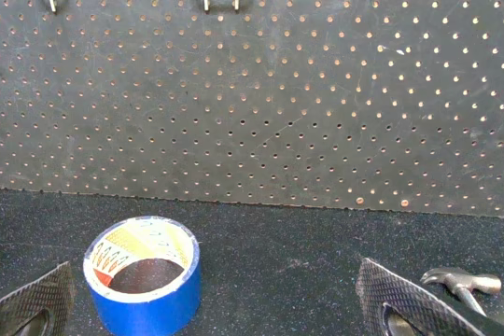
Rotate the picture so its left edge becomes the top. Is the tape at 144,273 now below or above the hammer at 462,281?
above
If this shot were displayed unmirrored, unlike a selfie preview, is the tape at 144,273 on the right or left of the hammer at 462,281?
left
